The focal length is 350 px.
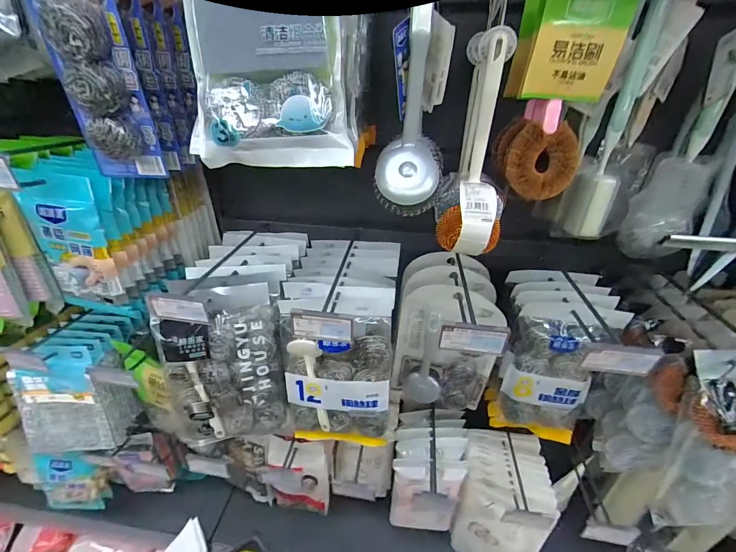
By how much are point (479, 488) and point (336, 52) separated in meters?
0.79

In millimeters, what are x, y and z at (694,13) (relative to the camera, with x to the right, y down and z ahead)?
(318, -256, 344)

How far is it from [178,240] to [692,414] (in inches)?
33.41

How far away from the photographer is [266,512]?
0.95 meters

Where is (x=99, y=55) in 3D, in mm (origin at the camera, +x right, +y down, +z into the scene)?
(-291, -239, 383)

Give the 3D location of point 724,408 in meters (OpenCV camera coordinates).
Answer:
(0.455, 0.169, 0.451)

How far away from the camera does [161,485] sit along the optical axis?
88.7cm

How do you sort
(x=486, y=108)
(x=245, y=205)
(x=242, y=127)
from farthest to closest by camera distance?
1. (x=245, y=205)
2. (x=486, y=108)
3. (x=242, y=127)

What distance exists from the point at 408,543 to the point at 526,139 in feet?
3.28

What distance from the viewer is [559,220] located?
481 mm

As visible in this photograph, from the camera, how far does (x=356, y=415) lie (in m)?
0.60

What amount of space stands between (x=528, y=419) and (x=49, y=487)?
103.6 centimetres

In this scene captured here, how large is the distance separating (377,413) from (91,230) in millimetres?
508

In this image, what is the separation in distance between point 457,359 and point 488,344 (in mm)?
232

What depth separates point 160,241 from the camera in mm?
607

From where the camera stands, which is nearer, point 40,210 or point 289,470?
point 40,210

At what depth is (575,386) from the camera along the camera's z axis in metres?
0.59

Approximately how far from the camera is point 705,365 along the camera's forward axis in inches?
17.56

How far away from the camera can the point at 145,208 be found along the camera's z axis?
0.57 m

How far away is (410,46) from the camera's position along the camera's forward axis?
338 mm

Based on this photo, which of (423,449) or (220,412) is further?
(423,449)

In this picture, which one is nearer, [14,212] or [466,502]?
[14,212]

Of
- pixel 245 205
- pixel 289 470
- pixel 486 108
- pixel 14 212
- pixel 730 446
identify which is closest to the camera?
pixel 486 108
